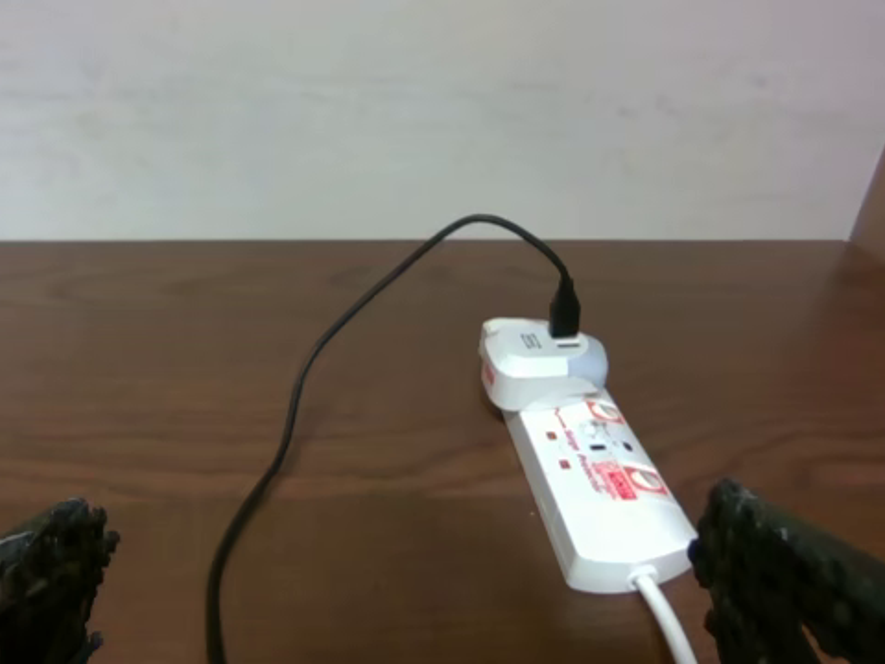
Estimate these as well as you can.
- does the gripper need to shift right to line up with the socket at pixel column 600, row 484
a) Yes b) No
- a
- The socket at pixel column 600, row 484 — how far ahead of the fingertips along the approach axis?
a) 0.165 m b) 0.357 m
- a
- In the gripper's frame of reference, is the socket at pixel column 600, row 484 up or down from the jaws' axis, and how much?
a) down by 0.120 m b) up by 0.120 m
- a
